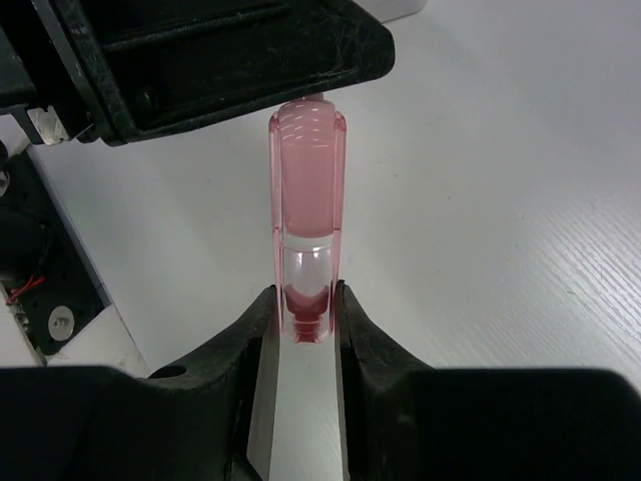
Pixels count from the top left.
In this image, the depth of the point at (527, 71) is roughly 250 mm.
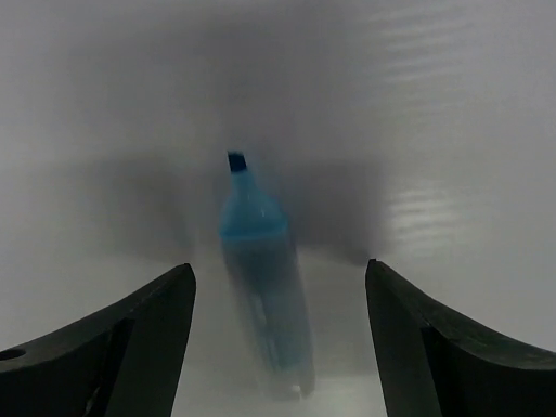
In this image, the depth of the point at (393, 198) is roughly 149 mm.
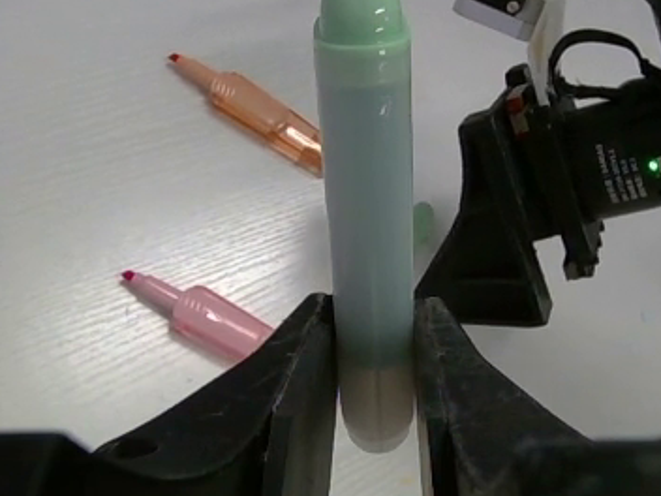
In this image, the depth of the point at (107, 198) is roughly 407 mm.
